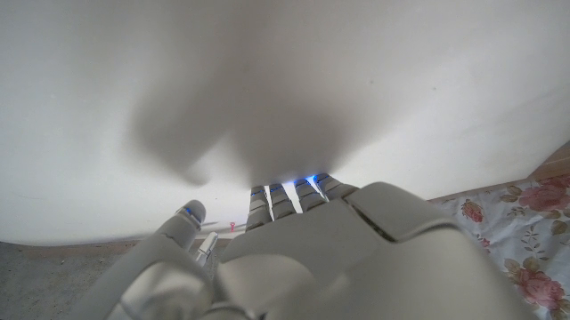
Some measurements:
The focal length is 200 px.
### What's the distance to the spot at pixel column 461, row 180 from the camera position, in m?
0.257

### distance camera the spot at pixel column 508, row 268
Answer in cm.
39.8

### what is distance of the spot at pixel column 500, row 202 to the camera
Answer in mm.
431

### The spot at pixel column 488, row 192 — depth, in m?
0.448

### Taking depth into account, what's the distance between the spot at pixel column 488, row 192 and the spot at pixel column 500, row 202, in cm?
2.6

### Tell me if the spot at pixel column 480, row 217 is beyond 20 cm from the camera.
Yes

